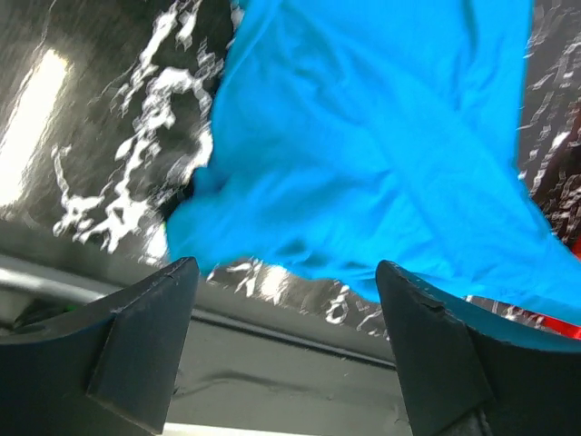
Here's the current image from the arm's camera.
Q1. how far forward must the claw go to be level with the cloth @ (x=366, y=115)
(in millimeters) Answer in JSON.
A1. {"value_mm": 217}

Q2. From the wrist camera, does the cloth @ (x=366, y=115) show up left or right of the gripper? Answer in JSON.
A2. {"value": "right"}

